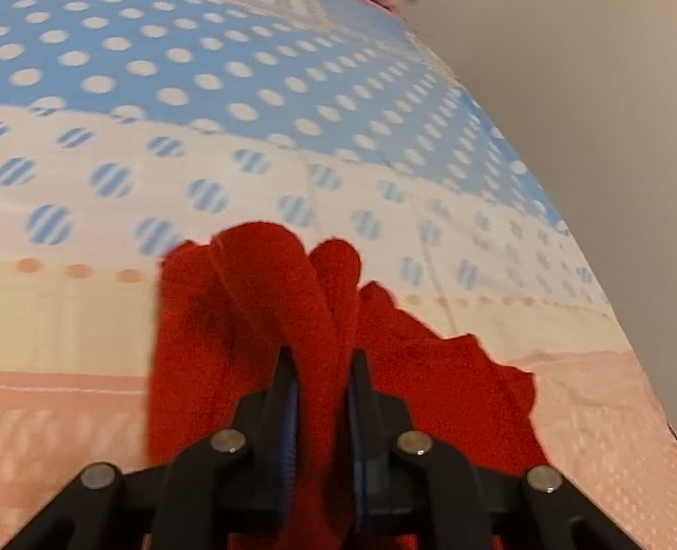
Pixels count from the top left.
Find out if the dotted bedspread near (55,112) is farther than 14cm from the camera Yes.
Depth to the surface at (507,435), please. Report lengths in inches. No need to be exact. 11in.
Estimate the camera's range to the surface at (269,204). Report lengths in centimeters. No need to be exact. 33cm.
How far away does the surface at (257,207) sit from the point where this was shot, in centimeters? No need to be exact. 32cm.
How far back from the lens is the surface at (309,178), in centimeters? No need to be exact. 37cm.
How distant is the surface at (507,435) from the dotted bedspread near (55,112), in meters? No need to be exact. 0.43m.
